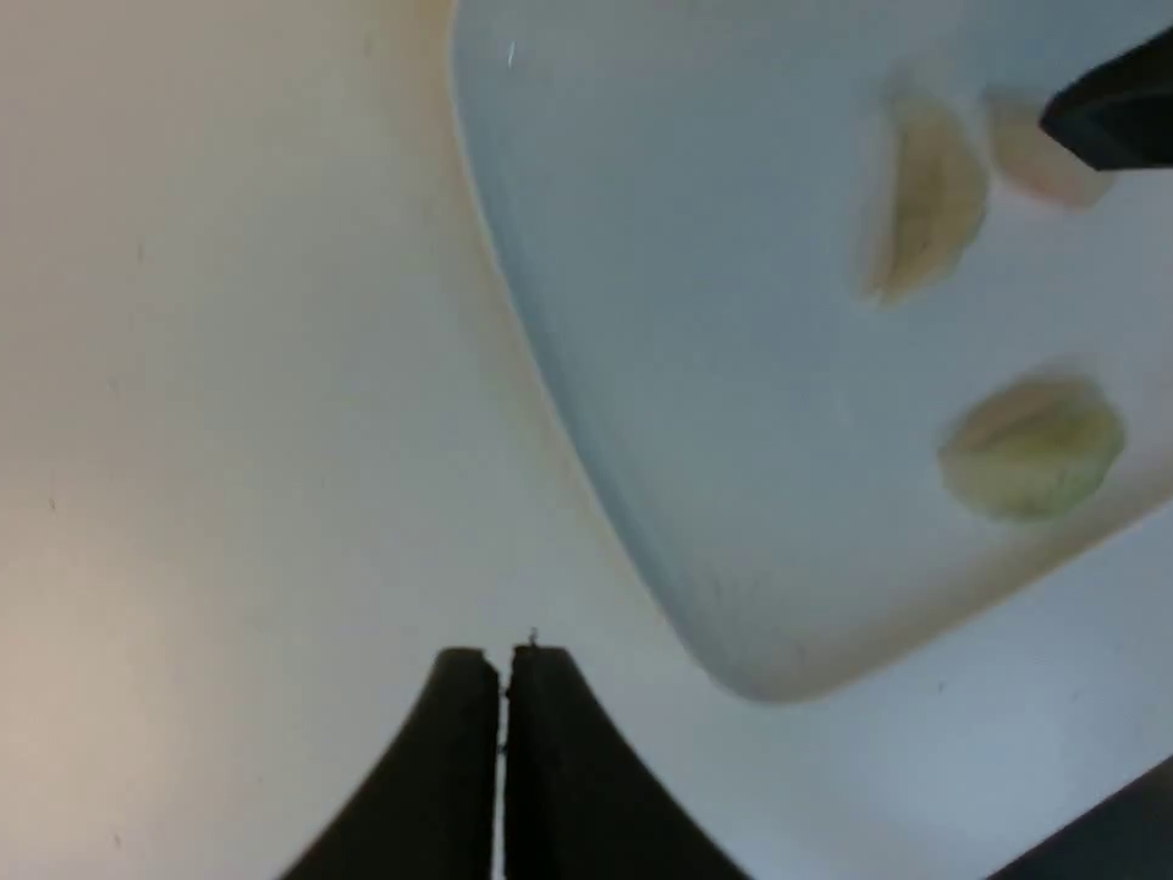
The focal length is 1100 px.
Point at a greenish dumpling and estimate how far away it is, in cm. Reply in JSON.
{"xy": [1035, 447], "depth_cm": 34.2}
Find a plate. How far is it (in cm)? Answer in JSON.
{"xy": [673, 367], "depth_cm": 33.3}
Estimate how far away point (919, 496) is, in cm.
35.2
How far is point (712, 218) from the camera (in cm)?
33.0
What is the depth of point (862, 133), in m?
0.336
